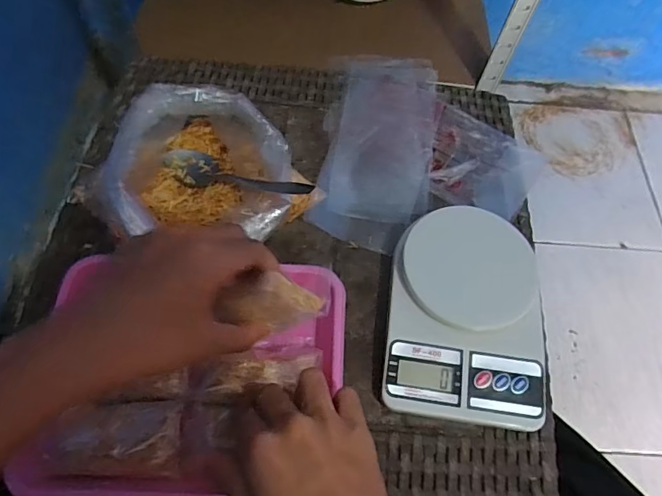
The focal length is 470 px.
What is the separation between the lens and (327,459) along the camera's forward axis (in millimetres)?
245

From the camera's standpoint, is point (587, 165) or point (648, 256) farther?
point (587, 165)

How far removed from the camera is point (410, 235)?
0.407m

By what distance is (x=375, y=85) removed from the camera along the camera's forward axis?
1.657 feet

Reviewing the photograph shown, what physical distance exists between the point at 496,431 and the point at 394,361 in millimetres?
97

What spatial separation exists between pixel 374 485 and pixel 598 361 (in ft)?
2.450

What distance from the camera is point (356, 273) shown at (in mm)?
425

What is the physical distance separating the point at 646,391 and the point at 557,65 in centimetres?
73.2

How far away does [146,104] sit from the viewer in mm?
371

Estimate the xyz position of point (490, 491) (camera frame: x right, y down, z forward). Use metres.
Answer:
(0.119, 0.182, 0.349)

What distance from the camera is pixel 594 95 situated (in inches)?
45.64

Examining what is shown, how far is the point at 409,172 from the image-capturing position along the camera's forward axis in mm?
469

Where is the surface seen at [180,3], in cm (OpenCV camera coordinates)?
(-26.8, -43.7, 83.4)

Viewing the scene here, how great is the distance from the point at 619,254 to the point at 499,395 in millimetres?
743

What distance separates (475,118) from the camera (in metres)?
0.521

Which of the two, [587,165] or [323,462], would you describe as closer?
[323,462]

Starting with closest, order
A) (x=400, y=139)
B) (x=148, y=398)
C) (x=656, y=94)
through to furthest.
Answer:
(x=148, y=398) < (x=400, y=139) < (x=656, y=94)

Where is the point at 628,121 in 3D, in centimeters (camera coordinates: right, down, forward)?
(71.2, -30.3, 111.8)

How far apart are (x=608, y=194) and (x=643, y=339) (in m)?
0.322

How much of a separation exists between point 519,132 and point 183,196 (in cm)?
87.6

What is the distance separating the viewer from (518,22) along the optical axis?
646mm

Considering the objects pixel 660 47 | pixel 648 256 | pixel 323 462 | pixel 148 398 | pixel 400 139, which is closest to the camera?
pixel 323 462

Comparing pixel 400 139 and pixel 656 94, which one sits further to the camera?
pixel 656 94
